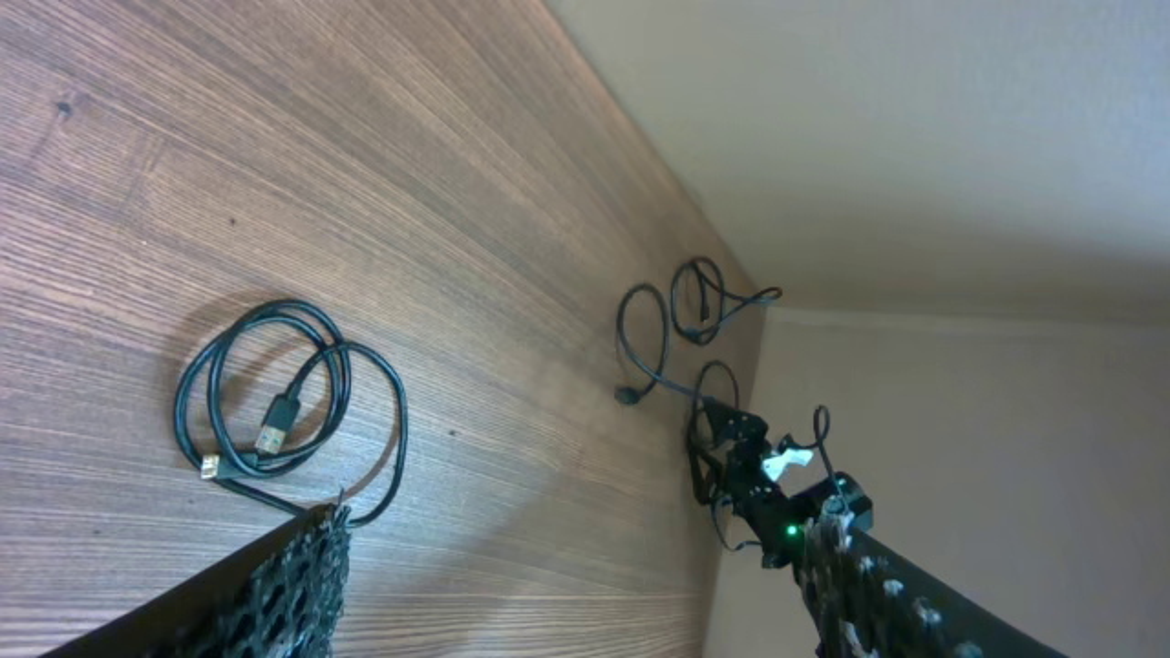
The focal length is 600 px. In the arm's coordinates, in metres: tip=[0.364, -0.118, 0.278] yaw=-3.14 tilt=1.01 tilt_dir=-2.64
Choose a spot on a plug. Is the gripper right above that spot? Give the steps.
Plug: pixel (286, 404)
Going straight down, the gripper lands at: (51, 385)
Offset right in the image ~ 0.097 m
Offset up in the image ~ -0.019 m
Image right, in the arm's axes = (cos(yaw), sin(yaw)) = (cos(-3.14), sin(-3.14)) = (-1.000, -0.002)
Image up, in the arm's axes = (-sin(yaw), cos(yaw)) = (0.002, -1.000)
Move = offset right * image right + offset up * image up = 0.097 * (-1.000, -0.002) + (-0.019) * (0.002, -1.000) = (-0.097, 0.019) m
Goal = tip + move = (0.364, -0.118) + (-0.097, 0.019) = (0.267, -0.099) m
Length of the move = sqrt((-0.097)**2 + 0.019**2) = 0.099 m
Lined up (within 0.02 m)? 0.099 >= 0.02, so no
